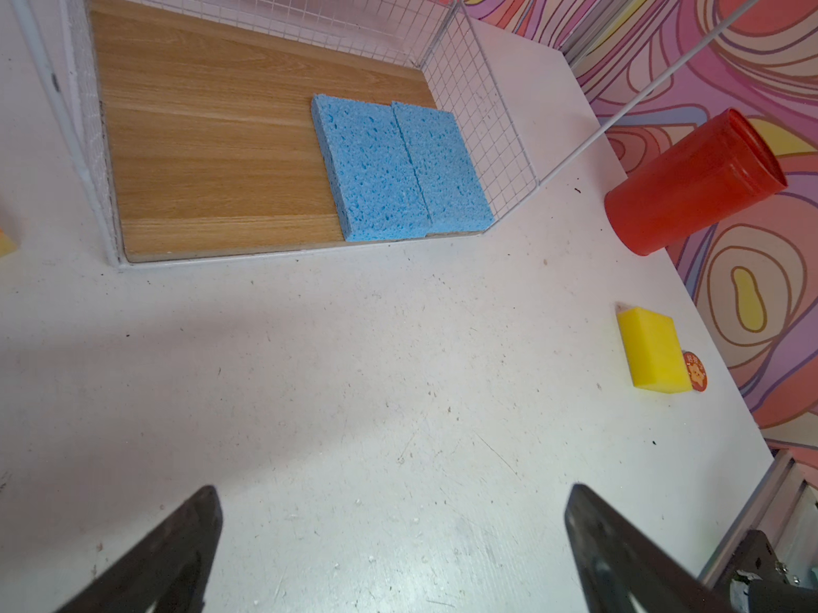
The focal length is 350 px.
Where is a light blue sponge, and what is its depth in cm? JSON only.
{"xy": [439, 155], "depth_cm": 32.7}
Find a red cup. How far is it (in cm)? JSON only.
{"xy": [718, 171], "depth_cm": 40.1}
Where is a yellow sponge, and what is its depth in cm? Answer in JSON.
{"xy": [659, 373], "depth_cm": 37.9}
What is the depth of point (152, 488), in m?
0.176
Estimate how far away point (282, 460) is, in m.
0.207
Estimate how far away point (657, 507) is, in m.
0.344
